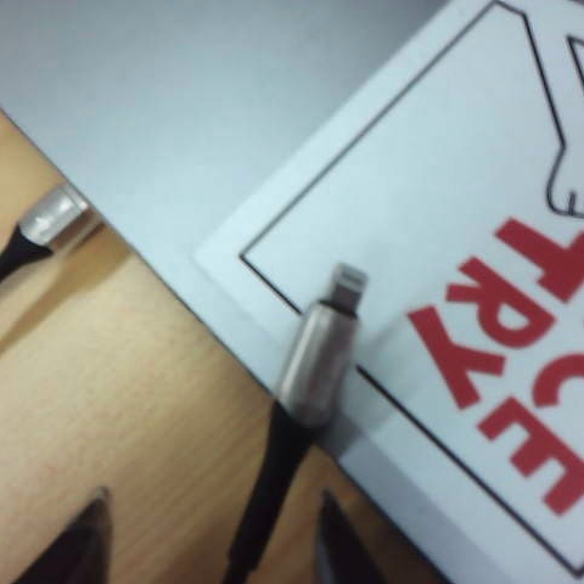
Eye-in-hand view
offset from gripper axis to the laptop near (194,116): Left by 8 millimetres, up by 52 millimetres.
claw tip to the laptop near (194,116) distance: 88 millimetres.
